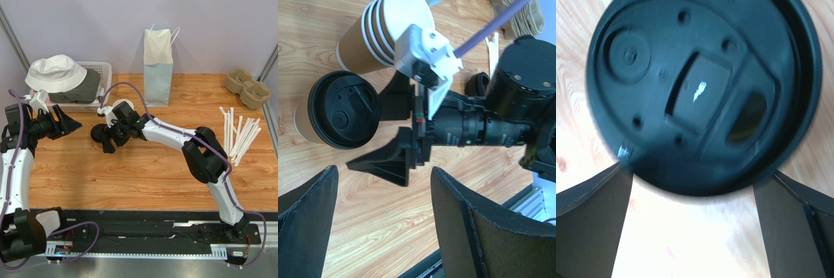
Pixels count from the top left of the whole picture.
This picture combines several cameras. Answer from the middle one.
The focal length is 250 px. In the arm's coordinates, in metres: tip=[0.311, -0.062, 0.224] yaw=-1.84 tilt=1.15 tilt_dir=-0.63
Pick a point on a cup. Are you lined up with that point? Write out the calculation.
Cup: at (344, 110)
Where the gripper would land if lowered straight down: (278, 175)
Gap right in the image ≈ 0.034 m
Gap up in the image ≈ 0.069 m
Image right, in the arm's axes = (cos(yaw), sin(yaw)) = (cos(-1.84), sin(-1.84)) = (-0.266, -0.964)
Image up, in the arm's axes = (-sin(yaw), cos(yaw)) = (0.964, -0.266)
Move = gap right * image right + gap up * image up = 0.034 * (-0.266, -0.964) + 0.069 * (0.964, -0.266) = (0.057, -0.051) m
New position = tip + move = (0.311, -0.062) + (0.057, -0.051) = (0.368, -0.113) m
Distance to move = sqrt(0.057^2 + (-0.051)^2) = 0.076 m
Lined up (within 0.02 m)? 0.076 >= 0.02, so no
